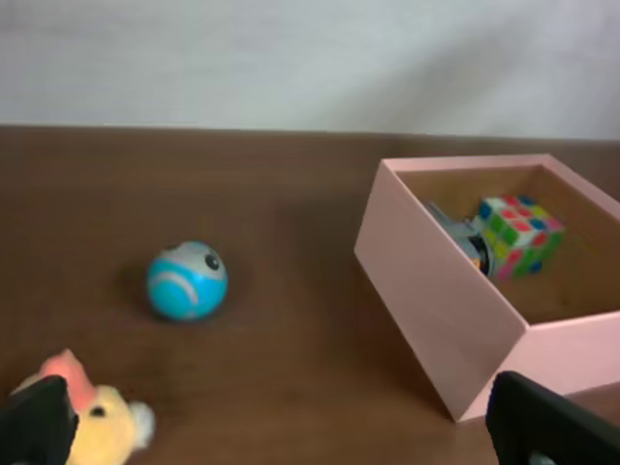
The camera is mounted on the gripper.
lateral/vertical alignment correction for the yellow plush duck at [114, 421]
No need to be exact.
9 centimeters left, 11 centimeters down
how far is the hand from the colour cube at [521, 229] at the finger tips
No need to be exact.
37 centimeters
Could you tell me how far to the left or right the blue ball at [186, 276] is from the fingers? No need to be exact.
7 centimeters left
What is the depth gap between the gripper fingertips and the blue ball at [186, 276], along the approach direction only? No need to be exact.
19 centimeters
How far from the camera would you say the yellow plush duck at [114, 421] is? No need to be exact.
23 centimeters
